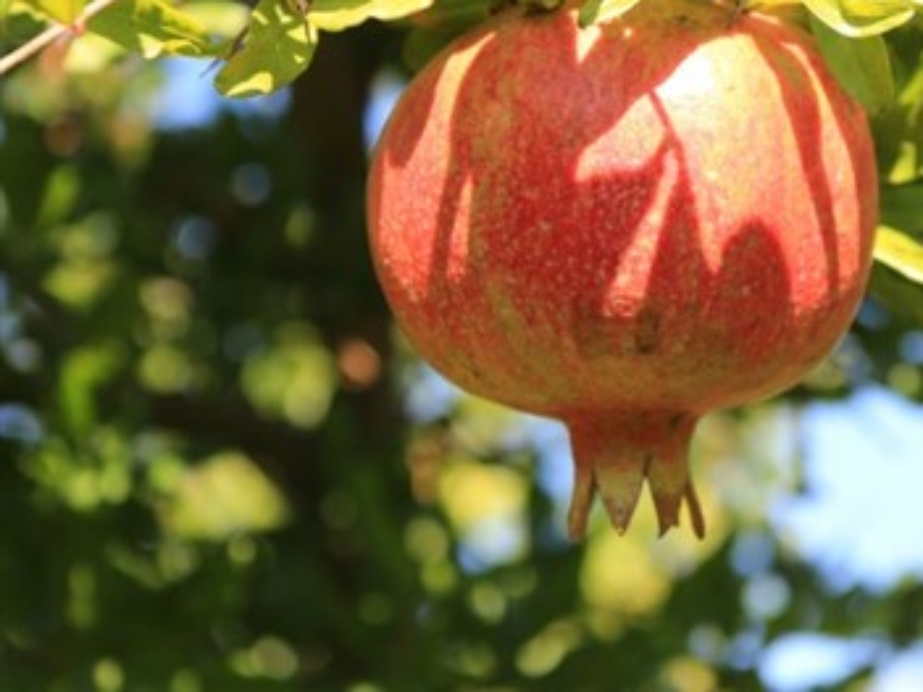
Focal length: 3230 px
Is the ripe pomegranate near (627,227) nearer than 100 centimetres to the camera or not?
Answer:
yes
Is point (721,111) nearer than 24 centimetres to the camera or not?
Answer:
no
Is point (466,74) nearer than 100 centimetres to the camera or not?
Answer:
yes
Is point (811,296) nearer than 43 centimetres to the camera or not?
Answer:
no
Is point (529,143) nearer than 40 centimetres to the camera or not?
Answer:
no
